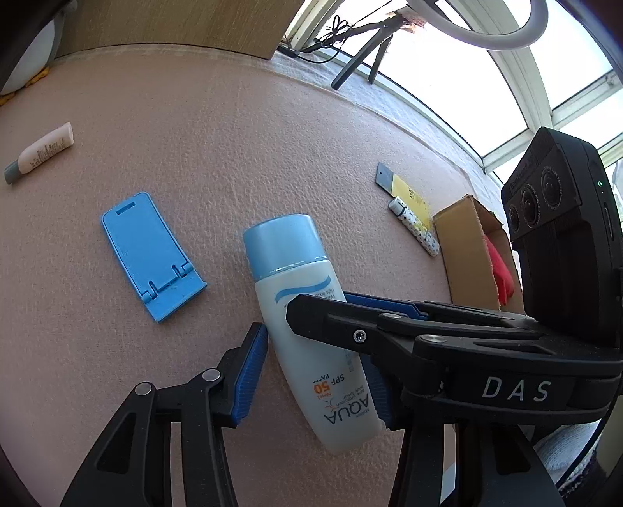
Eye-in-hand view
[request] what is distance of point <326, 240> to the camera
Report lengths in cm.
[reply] About 20.1 cm.
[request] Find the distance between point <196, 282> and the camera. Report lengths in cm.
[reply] About 12.9 cm.
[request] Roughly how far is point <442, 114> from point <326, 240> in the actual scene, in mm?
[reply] About 777 mm.
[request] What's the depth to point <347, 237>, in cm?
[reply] About 21.4 cm.
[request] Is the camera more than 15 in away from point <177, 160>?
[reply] Nope.
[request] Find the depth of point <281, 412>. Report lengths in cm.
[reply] About 12.9 cm.
